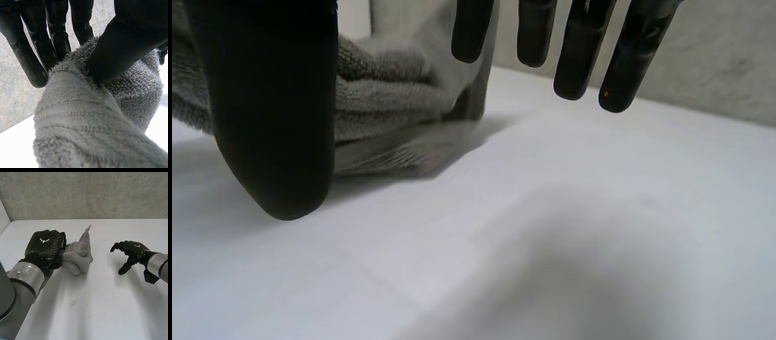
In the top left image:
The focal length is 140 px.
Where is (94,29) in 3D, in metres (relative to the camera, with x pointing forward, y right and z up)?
(0.809, 0.062, 0.321)

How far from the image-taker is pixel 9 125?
662mm

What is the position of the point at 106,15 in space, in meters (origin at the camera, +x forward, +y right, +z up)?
(0.834, 0.133, 0.414)

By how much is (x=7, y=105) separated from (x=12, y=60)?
0.218 meters

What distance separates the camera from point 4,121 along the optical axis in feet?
2.133

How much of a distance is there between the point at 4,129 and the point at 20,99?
163 millimetres

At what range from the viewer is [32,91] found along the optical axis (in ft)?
2.279

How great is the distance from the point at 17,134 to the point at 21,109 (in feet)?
0.453

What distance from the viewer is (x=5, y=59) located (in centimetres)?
62.4

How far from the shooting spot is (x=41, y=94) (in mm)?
716

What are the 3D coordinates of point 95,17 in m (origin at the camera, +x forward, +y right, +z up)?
(0.805, 0.068, 0.389)

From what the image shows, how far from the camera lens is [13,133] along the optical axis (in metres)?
0.594

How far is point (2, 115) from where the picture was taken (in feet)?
2.115

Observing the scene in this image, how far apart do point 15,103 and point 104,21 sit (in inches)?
26.89

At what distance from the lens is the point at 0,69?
62.0 centimetres

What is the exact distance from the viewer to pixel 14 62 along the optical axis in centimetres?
64.3
